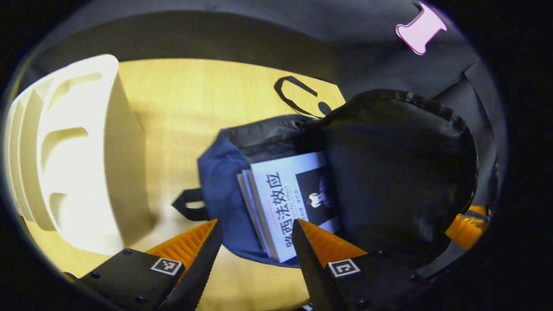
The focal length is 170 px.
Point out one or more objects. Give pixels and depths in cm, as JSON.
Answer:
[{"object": "open schoolbag", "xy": [226, 189], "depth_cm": 23.6}]

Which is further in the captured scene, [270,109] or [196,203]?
[270,109]

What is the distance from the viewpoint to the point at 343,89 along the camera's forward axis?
0.567 meters

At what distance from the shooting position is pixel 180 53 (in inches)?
11.39

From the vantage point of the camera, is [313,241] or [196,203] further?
[196,203]

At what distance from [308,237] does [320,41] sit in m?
0.452

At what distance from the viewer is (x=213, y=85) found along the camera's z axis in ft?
1.060

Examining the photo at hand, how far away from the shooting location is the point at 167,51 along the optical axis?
10.46 inches

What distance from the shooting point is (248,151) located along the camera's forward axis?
0.267 meters

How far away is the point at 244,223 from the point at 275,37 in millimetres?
448

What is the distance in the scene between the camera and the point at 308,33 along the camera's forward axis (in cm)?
29.6

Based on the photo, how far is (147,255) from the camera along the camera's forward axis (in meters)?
0.056

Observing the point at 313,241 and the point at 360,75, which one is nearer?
the point at 313,241

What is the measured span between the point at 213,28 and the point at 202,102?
0.201 m

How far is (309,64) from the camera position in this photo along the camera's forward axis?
1.397ft

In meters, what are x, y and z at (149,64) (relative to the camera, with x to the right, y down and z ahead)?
(-0.294, -0.246, 0.259)

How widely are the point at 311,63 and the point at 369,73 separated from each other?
23.2cm

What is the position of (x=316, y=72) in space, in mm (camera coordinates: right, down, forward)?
(133, -296, 470)
